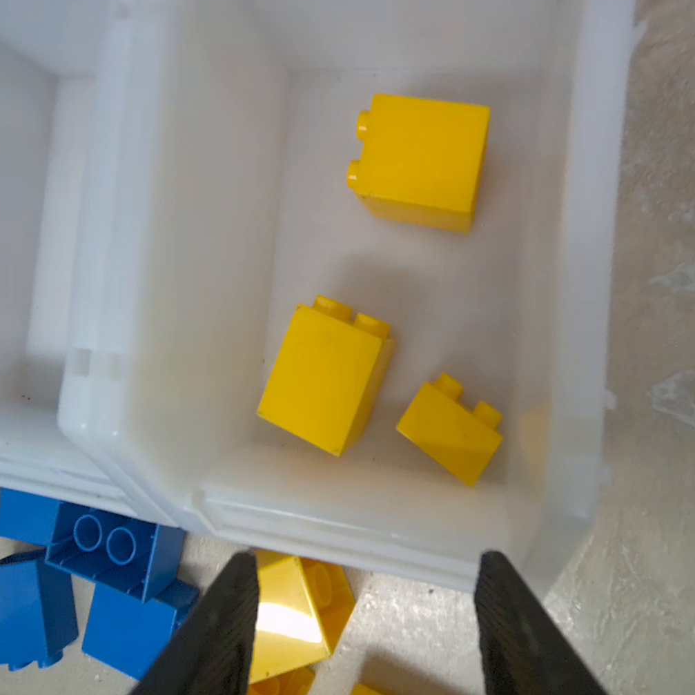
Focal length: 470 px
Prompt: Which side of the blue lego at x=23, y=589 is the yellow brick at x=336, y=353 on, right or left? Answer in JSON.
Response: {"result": "right"}

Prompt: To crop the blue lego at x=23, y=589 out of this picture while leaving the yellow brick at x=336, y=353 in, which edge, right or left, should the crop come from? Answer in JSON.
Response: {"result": "left"}

